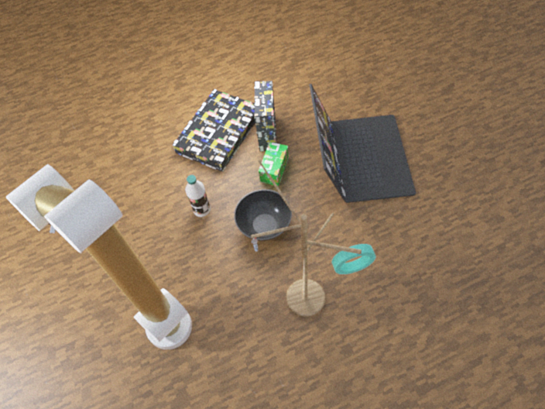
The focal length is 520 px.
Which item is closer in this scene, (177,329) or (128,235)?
(177,329)

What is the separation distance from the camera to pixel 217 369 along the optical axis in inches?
58.65

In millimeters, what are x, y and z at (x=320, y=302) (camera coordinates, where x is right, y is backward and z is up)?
(144, -1562, -296)

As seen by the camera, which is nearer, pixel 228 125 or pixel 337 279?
pixel 337 279

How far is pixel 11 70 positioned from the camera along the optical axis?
7.225 feet

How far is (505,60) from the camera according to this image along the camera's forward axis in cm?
205.1

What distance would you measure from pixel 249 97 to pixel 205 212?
0.547 meters

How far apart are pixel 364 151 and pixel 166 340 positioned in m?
0.929

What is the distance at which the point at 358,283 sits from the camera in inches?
62.98

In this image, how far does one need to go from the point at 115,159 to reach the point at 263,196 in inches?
23.54

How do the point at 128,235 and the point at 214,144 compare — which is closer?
the point at 128,235

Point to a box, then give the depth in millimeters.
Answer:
[274, 163], 1775 millimeters

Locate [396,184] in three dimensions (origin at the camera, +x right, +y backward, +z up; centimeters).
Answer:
(42.4, -176.6, 6.8)

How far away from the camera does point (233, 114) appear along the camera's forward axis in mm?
1925

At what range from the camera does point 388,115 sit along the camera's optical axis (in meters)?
1.926

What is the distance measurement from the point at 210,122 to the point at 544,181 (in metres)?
1.185

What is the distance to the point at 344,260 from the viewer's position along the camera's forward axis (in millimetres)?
1230

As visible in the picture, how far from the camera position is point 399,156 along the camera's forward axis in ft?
5.995
